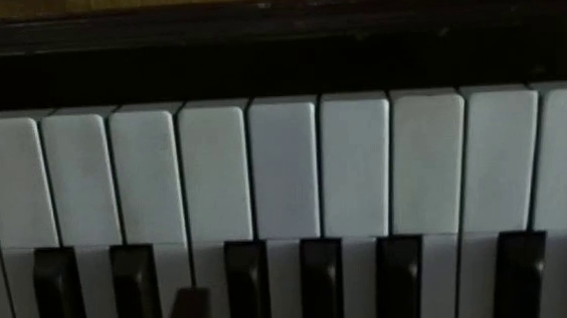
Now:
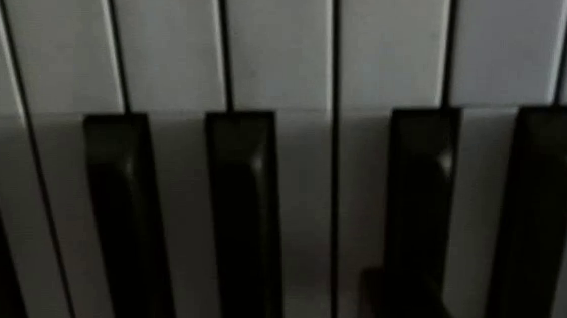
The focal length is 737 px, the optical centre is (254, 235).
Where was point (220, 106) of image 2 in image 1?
[118, 241]
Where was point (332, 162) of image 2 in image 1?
[191, 275]
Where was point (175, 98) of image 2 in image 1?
[90, 237]
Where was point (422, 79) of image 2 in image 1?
[239, 224]
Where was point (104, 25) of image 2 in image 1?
[45, 195]
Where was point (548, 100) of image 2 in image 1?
[317, 235]
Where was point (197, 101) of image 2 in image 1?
[104, 239]
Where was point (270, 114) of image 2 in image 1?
[149, 246]
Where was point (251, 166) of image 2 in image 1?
[135, 278]
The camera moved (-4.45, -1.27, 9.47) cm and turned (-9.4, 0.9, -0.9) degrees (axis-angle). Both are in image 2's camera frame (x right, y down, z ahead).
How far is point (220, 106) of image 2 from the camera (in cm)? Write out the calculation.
Match in image 1: (118, 241)
Lens distortion: small
With the camera's turn undone = (118, 241) rotated by (9.4, -0.9, 0.9) degrees = (105, 117)
Shift in x = 105 − 220 = -115 px
Pixels from centre = 105 − 254 = -149 px
Depth = (focal length × move right − pixels from centre × move ahead) ÷ shift = (737 × (-4.45) − (-149) × 9.47) ÷ (-115) = (-3279.65 − (-1411.03)) ÷ (-115) = -1868.62 ÷ (-115) = 16.2 cm
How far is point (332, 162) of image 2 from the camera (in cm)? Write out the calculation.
Match in image 1: (191, 275)
Lens distortion: small
With the camera's turn undone = (191, 275) rotated by (9.4, -0.9, 0.9) degrees = (179, 153)
Shift in x = 179 − 332 = -153 px
Pixels from centre = 179 − 254 = -75 px
Depth = (focal length × move right − pixels from centre × move ahead) ÷ shift = (737 × (-4.45) − (-75) × 9.47) ÷ (-153) = (-3279.65 − (-710.25)) ÷ (-153) = -2569.4 ÷ (-153) = 16.8 cm
